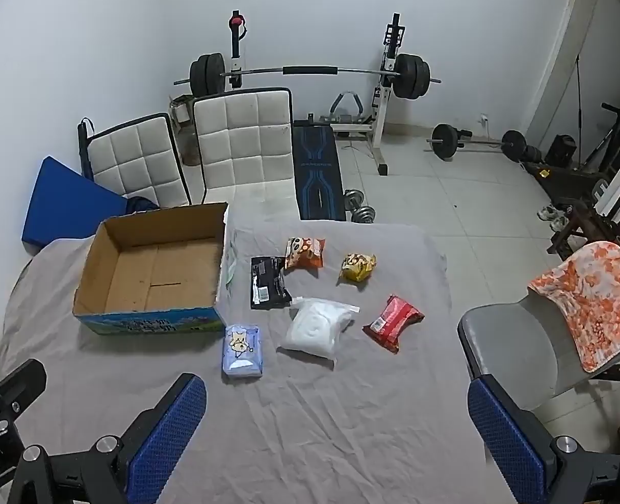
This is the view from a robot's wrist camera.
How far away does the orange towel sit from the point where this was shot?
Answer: 0.70 metres
